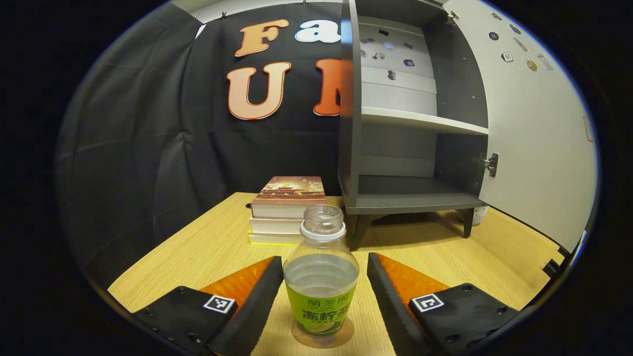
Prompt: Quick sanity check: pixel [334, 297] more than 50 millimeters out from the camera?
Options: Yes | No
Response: Yes

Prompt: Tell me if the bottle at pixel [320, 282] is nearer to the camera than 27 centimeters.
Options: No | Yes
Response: Yes

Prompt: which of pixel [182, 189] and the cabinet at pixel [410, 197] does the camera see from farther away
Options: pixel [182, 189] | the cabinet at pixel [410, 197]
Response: pixel [182, 189]

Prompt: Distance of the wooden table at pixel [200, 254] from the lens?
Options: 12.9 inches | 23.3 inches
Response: 12.9 inches

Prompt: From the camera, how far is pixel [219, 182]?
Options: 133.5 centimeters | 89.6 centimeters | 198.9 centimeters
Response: 89.6 centimeters

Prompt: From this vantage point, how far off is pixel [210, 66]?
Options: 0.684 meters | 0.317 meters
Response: 0.684 meters

